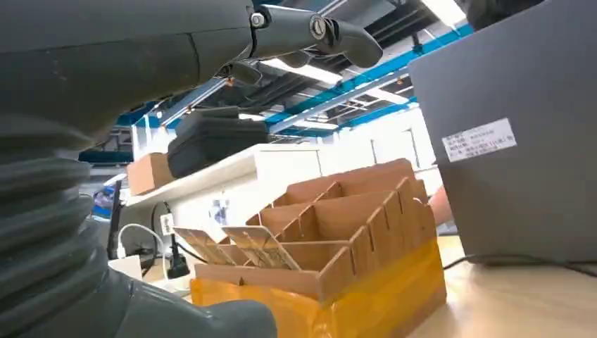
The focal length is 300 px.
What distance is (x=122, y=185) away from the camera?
1.247m

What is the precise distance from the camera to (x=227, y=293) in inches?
11.03
